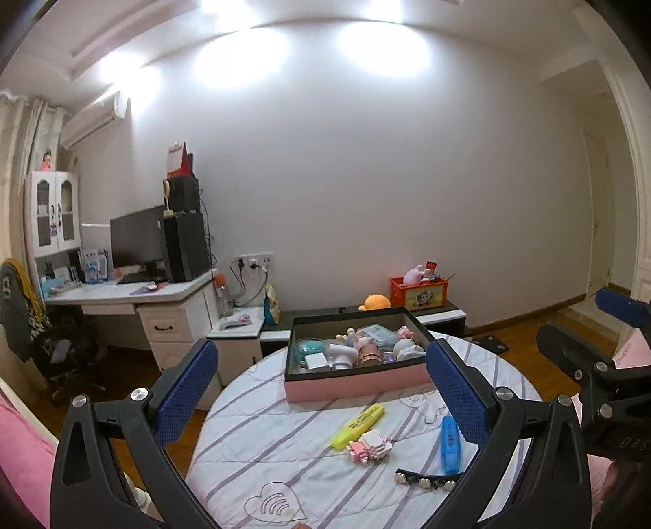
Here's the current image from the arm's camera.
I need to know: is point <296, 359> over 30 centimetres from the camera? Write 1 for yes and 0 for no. 1
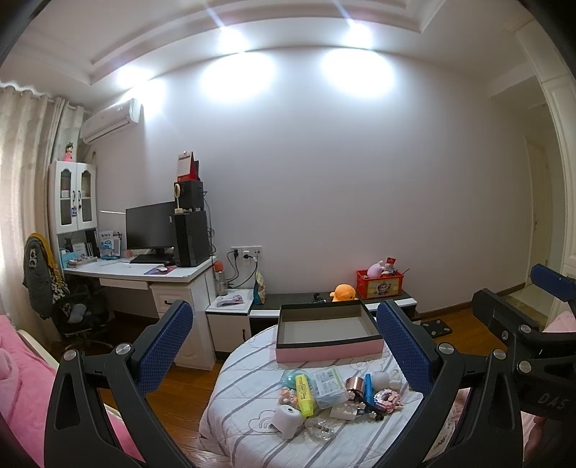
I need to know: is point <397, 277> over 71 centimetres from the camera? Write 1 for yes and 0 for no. 1
